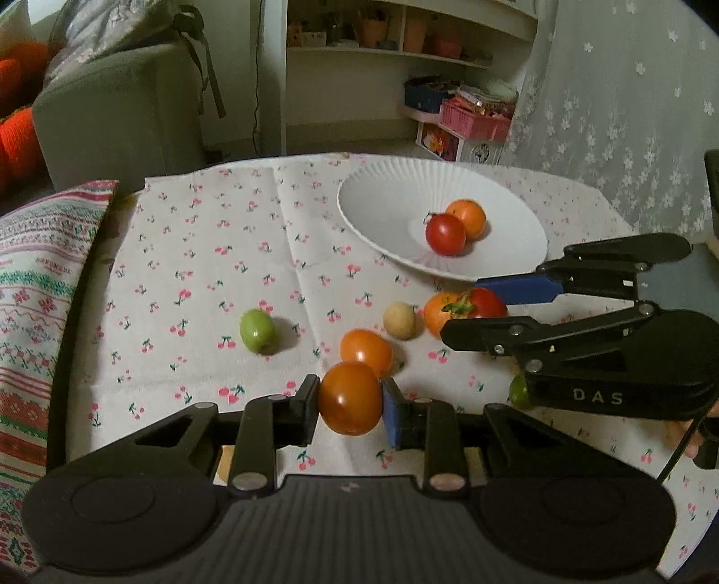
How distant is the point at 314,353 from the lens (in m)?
0.24

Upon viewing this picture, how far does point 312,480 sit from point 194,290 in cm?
24.6

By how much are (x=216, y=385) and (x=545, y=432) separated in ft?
0.66

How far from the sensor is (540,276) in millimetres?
162

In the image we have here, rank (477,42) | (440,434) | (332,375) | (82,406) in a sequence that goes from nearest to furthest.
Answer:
(440,434) < (332,375) < (82,406) < (477,42)

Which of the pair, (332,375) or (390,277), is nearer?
(332,375)

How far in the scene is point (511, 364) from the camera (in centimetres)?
23.8

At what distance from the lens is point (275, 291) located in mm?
273

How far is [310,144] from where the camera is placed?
1.29 m

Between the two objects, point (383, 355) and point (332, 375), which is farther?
point (383, 355)

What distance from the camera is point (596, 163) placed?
2.409ft

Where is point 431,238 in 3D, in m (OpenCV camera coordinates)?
(0.075, -0.064, 0.295)

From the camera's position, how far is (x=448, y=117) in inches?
44.64

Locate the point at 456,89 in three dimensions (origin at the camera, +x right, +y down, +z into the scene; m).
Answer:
(0.427, -0.871, 1.075)

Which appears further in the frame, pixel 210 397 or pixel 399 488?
pixel 210 397

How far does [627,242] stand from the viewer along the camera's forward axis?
0.14m

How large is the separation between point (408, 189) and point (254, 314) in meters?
0.23

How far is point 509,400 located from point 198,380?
0.729 feet

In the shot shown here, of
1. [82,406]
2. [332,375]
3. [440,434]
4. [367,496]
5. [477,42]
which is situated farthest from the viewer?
[477,42]

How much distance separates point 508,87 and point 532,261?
1.22 m

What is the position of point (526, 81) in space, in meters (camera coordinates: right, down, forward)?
(0.643, -0.822, 0.878)

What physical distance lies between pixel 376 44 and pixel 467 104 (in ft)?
1.34

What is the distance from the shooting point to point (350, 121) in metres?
1.28
